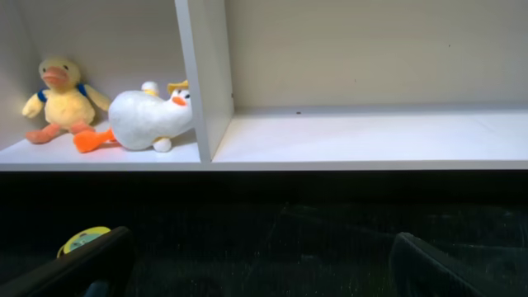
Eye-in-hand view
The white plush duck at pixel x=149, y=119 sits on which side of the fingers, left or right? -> left
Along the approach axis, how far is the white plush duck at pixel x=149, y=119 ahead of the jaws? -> 24 centimetres
